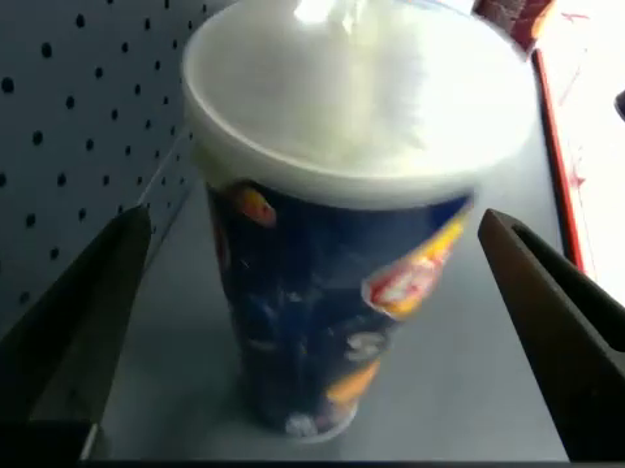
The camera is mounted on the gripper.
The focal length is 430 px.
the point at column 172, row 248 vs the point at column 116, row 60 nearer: The point at column 116, row 60.
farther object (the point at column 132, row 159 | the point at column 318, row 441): The point at column 132, row 159.
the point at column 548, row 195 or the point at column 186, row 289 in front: The point at column 186, row 289.
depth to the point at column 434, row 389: 25.5 cm.
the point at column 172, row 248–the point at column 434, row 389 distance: 20.3 cm.
